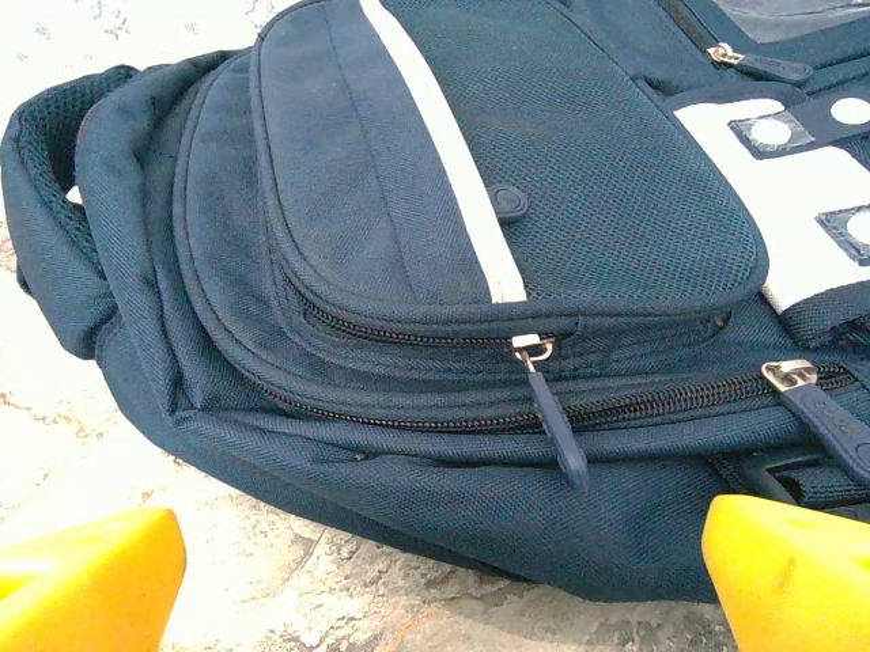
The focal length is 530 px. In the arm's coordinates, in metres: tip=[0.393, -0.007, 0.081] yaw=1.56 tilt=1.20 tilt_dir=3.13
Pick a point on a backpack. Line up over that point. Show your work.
Backpack: pixel (449, 270)
Going straight down, the gripper lands at: (449, 629)
Error right in the image: about 0.003 m
Error up in the image: about 0.074 m
Image right, in the arm's axes = (cos(yaw), sin(yaw)) = (cos(1.56), sin(1.56)) = (0.011, 1.000)
Image up, in the arm's axes = (-sin(yaw), cos(yaw)) = (-1.000, 0.011)
Move = error right * image right + error up * image up = 0.003 * (0.011, 1.000) + 0.074 * (-1.000, 0.011) = (-0.074, 0.004) m
New position = tip + move = (0.393, -0.007) + (-0.074, 0.004) = (0.319, -0.003) m
Length of the move = sqrt((-0.074)^2 + 0.004^2) = 0.074 m
Already lined up (within 0.02 m)? 0.074 >= 0.02, so no
